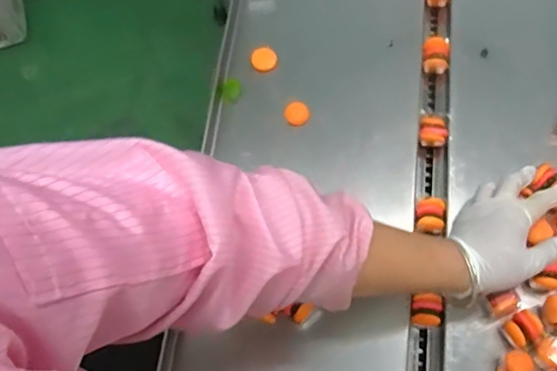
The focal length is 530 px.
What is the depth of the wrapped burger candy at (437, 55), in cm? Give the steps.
Opposite edges: (436, 35), (436, 74)
Actual size ≈ 4.7 cm
Apparent size = 74 − 35 = 39 px
Depth = focal length × actual size ÷ apparent size = 530 × 4.7 ÷ 39 = 63.9 cm
